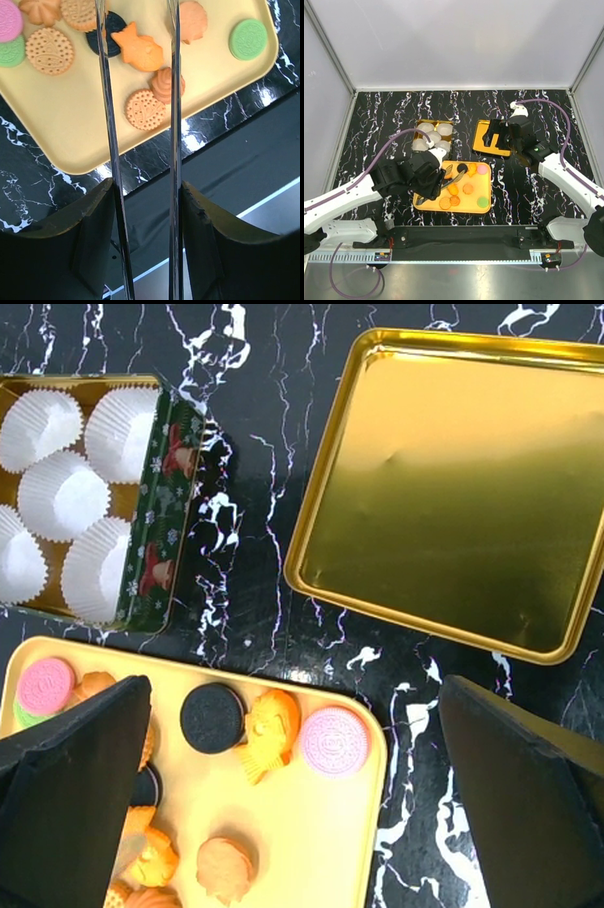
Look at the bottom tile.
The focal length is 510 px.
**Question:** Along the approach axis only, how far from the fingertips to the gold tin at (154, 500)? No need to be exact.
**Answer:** Estimated 8 inches.

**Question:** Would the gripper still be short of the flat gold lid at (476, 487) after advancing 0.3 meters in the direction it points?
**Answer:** no

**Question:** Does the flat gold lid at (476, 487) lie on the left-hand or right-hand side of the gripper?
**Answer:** right

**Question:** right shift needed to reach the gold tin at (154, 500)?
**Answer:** no

